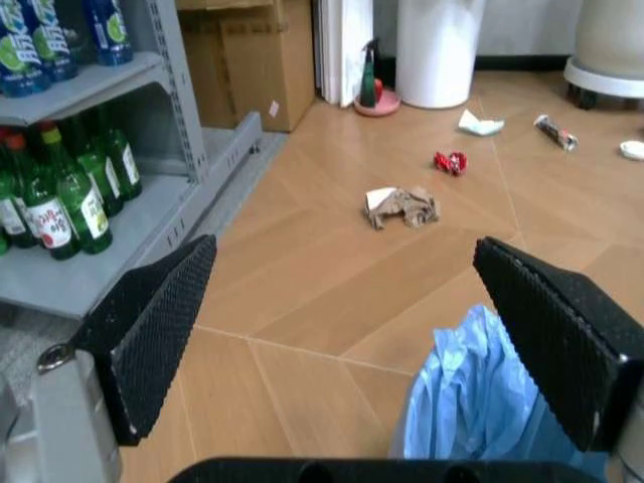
Give the 3D distance separating the point at (329,370) and the point at (230,99).
A: 500 mm
B: 2182 mm
C: 1045 mm
=> C
Give the 3D distance separating the point at (132,34) and the point at (279,253).
A: 261 mm
B: 548 mm
C: 2407 mm
D: 1148 mm
=> B
Give the 3D distance separating the point at (320,199) and the point at (172,145).
A: 125 mm
B: 442 mm
C: 67 mm
D: 235 mm
=> B
Need depth of the point at (21,25) from the camera.
A: 586 mm
B: 1203 mm
=> A
